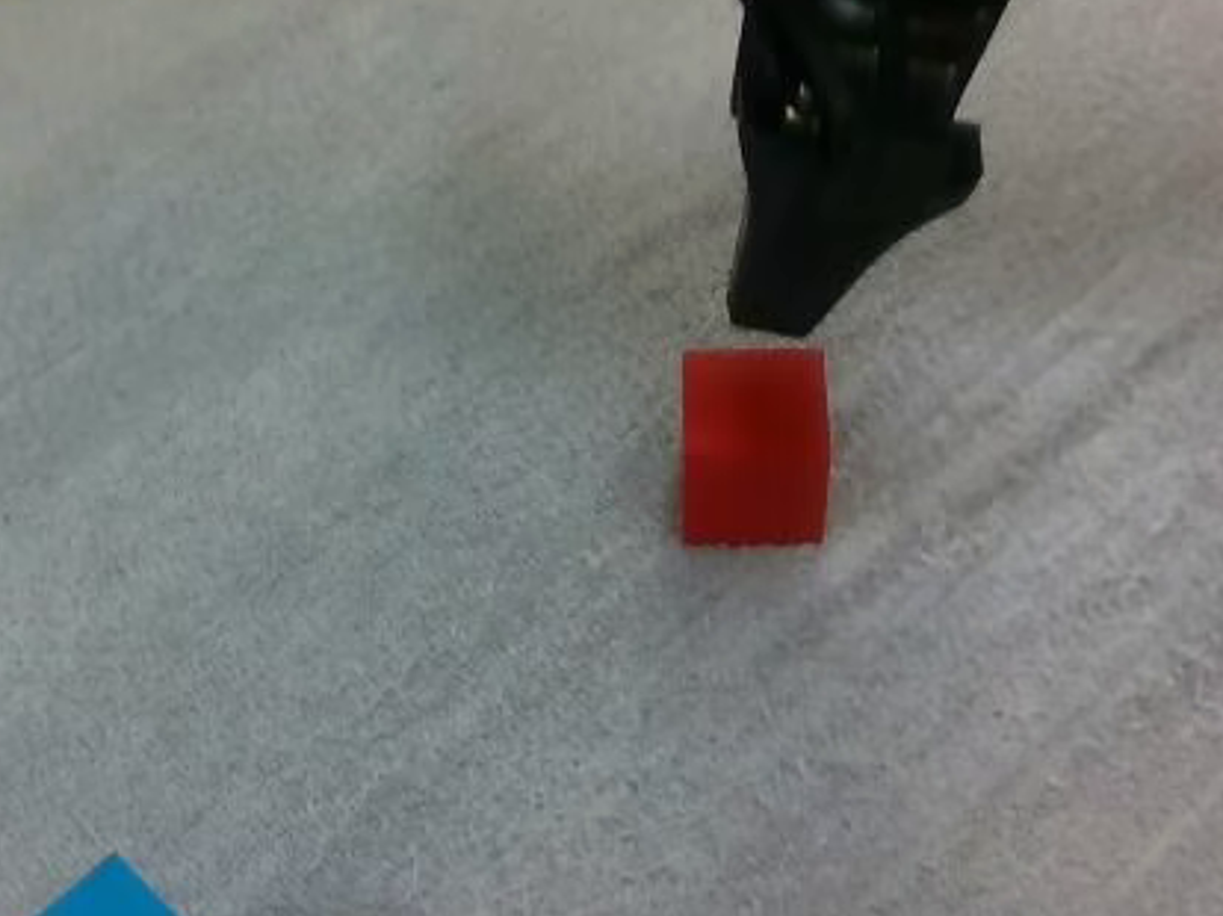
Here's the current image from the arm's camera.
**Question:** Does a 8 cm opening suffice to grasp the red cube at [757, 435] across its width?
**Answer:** yes

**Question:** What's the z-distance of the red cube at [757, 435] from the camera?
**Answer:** About 436 mm from the camera.

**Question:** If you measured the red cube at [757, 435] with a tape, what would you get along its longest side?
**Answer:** It's about 49 mm long.

